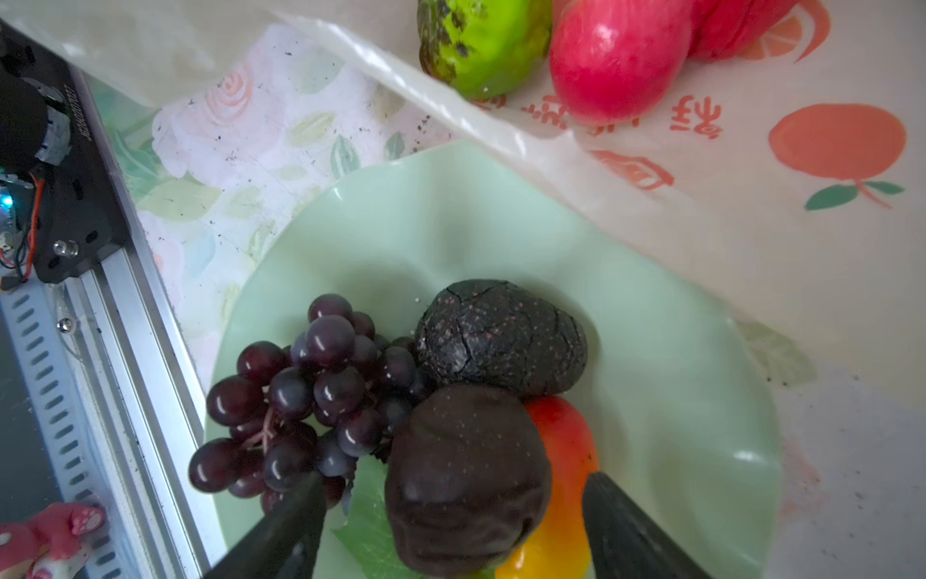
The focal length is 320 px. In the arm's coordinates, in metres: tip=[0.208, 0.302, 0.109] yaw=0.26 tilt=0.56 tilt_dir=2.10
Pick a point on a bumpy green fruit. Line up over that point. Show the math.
Bumpy green fruit: pixel (483, 39)
Where the gripper would land: (449, 492)
Gap right in the image ≈ 0.009 m
Gap up in the image ≈ 0.164 m
Image right, in the arm's axes = (cos(yaw), sin(yaw)) = (cos(0.26), sin(0.26)) = (0.966, 0.257)
Image up, in the arm's axes = (-sin(yaw), cos(yaw)) = (-0.257, 0.966)
Move = gap right · image right + gap up · image up = 0.009 · (0.966, 0.257) + 0.164 · (-0.257, 0.966) = (-0.033, 0.161) m
Goal = tip + move = (0.208, 0.302) + (-0.033, 0.161) = (0.175, 0.463) m
Distance to move = √((-0.033)² + 0.161²) = 0.164 m
Lined up to begin with (within 0.02 m)? 0.164 ≥ 0.02, so no
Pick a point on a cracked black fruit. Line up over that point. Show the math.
Cracked black fruit: pixel (493, 336)
Where the gripper would land: (449, 492)
Gap right in the image ≈ 0.012 m
Gap up in the image ≈ 0.041 m
Image right, in the arm's axes = (cos(yaw), sin(yaw)) = (cos(0.26), sin(0.26)) = (0.966, 0.257)
Image up, in the arm's axes = (-sin(yaw), cos(yaw)) = (-0.257, 0.966)
Move = gap right · image right + gap up · image up = 0.012 · (0.966, 0.257) + 0.041 · (-0.257, 0.966) = (0.001, 0.043) m
Goal = tip + move = (0.208, 0.302) + (0.001, 0.043) = (0.209, 0.345) m
Distance to move = √(0.001² + 0.043²) = 0.043 m
Lined up to begin with (within 0.02 m)? 0.043 ≥ 0.02, so no
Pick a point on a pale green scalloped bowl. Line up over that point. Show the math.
Pale green scalloped bowl: pixel (432, 220)
Where the gripper would land: (449, 492)
Gap right in the image ≈ -0.018 m
Gap up in the image ≈ 0.095 m
Image right, in the arm's axes = (cos(yaw), sin(yaw)) = (cos(0.26), sin(0.26)) = (0.966, 0.257)
Image up, in the arm's axes = (-sin(yaw), cos(yaw)) = (-0.257, 0.966)
Move = gap right · image right + gap up · image up = -0.018 · (0.966, 0.257) + 0.095 · (-0.257, 0.966) = (-0.042, 0.087) m
Goal = tip + move = (0.208, 0.302) + (-0.042, 0.087) = (0.166, 0.389) m
Distance to move = √((-0.042)² + 0.087²) = 0.097 m
Lined up to begin with (within 0.02 m)? 0.097 ≥ 0.02, so no
